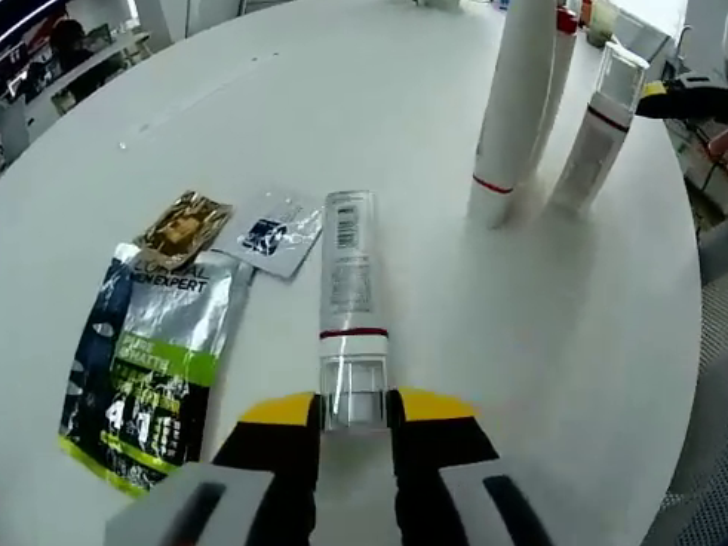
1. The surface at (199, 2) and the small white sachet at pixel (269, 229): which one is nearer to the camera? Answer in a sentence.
In this photo, of the surface at (199, 2) and the small white sachet at pixel (269, 229), the one closer to the camera is the small white sachet at pixel (269, 229).
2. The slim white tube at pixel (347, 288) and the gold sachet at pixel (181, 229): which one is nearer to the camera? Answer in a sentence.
In this photo, of the slim white tube at pixel (347, 288) and the gold sachet at pixel (181, 229), the one closer to the camera is the slim white tube.
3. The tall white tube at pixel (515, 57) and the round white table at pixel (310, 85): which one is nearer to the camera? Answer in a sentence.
In this photo, of the tall white tube at pixel (515, 57) and the round white table at pixel (310, 85), the one closer to the camera is the tall white tube.
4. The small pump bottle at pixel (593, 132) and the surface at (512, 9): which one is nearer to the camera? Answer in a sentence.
In this photo, of the small pump bottle at pixel (593, 132) and the surface at (512, 9), the one closer to the camera is the surface at (512, 9).
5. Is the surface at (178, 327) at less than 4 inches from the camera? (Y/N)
N
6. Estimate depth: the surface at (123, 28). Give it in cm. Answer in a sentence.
Looking through the camera, the surface at (123, 28) is about 250.1 centimeters away.
